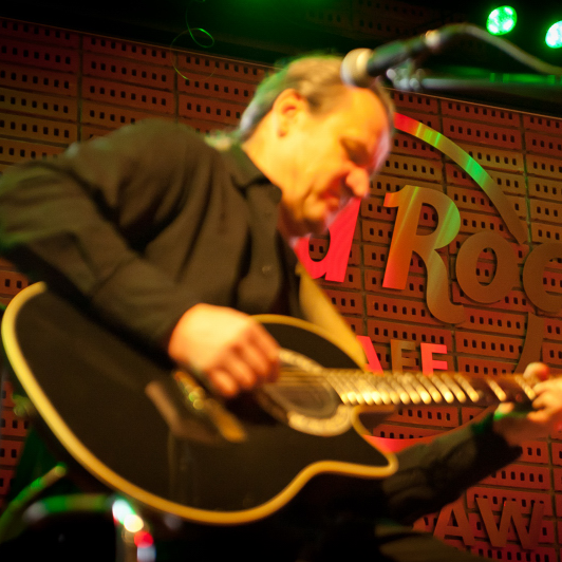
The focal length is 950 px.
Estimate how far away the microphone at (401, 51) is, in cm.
185.4
